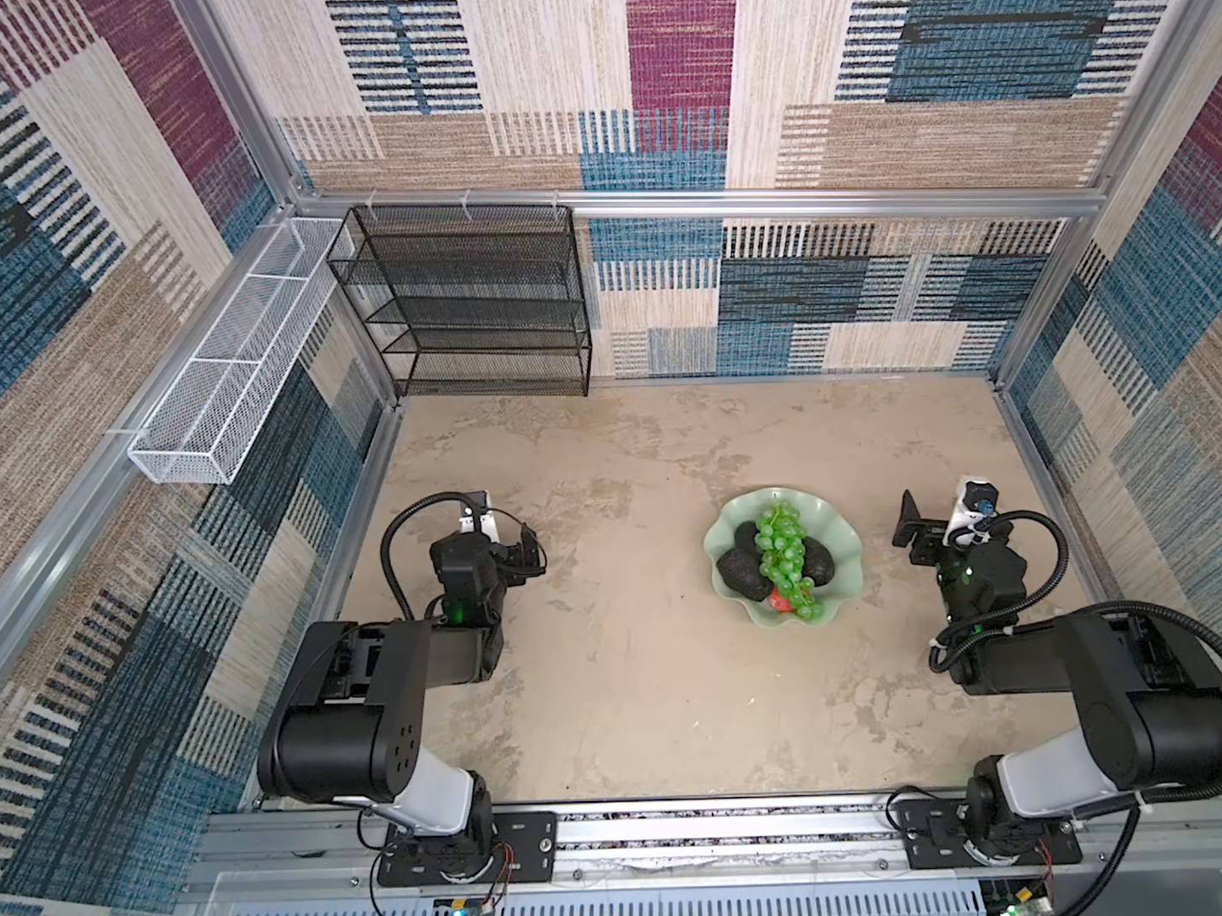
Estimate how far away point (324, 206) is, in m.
0.946
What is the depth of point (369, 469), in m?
1.168
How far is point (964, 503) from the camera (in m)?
0.787
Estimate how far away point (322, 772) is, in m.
0.441
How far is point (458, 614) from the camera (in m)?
0.742
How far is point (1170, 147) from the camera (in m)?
0.850
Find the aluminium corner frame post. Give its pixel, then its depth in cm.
(1047, 310), 112.5 cm
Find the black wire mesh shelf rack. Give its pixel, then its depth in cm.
(458, 300), 112.3 cm
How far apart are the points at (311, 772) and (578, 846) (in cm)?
43.2
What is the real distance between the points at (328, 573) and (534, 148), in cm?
74.0
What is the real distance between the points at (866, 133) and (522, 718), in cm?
93.4
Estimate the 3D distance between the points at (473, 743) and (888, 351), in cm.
97.1
